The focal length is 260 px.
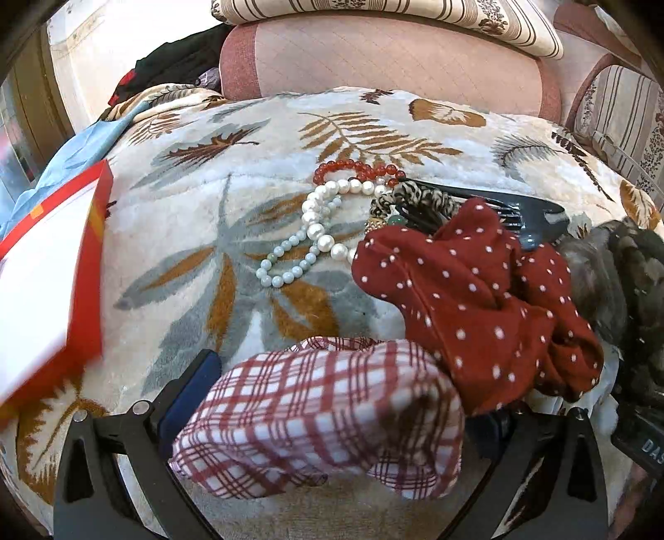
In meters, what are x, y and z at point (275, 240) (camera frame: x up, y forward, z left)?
(0.022, 0.144, 0.032)

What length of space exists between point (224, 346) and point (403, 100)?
1.302ft

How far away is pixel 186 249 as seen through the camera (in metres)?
0.141

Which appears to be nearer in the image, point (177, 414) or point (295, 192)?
point (177, 414)

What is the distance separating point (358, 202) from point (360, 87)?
38.4cm

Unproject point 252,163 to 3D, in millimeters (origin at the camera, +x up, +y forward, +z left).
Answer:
(96, 192, 65)

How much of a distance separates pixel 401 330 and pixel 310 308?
0.044 meters

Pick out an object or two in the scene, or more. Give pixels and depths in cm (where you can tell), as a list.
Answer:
- dark hair comb (511, 208): 11.7 cm
- red dotted scrunchie (477, 299): 5.5 cm
- red bead bracelet (357, 168)
- plaid scrunchie (324, 420): 4.3 cm
- pale green bead string (291, 262)
- dark scrunchie (623, 274)

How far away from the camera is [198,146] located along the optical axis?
236 millimetres

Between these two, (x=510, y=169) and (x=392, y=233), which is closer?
(x=392, y=233)

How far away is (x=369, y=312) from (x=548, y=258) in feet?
0.268

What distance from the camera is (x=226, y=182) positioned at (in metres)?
0.177

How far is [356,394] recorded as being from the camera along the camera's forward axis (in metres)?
0.045

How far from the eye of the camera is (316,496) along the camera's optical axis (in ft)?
0.231

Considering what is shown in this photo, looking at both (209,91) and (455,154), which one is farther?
(209,91)

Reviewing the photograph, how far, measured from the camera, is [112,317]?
4.49 inches

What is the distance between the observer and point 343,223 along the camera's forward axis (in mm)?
152

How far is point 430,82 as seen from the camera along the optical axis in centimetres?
35.6
